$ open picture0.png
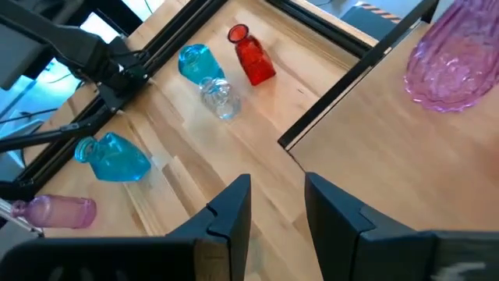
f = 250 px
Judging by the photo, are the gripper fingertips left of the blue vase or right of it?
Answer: right
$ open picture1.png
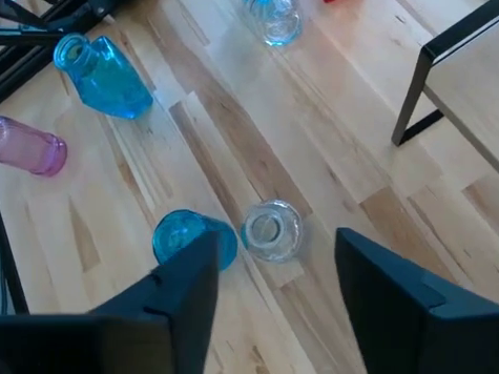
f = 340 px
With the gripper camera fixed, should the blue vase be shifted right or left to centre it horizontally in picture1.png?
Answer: right
